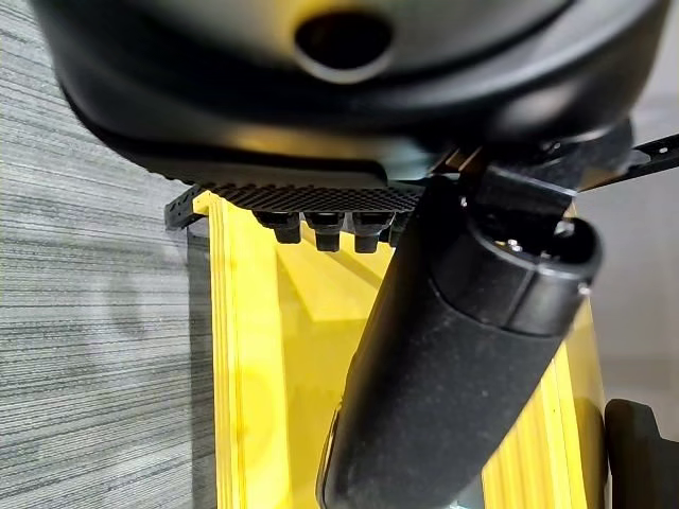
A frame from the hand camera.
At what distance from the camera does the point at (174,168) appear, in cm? That's 6.0 cm.
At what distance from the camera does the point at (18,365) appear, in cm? That's 44.1 cm.
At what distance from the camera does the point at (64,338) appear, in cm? That's 48.2 cm.
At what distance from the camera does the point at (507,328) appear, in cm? That's 6.0 cm.
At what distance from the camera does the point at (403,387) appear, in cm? That's 7.1 cm.
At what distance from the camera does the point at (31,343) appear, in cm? That's 45.4 cm.
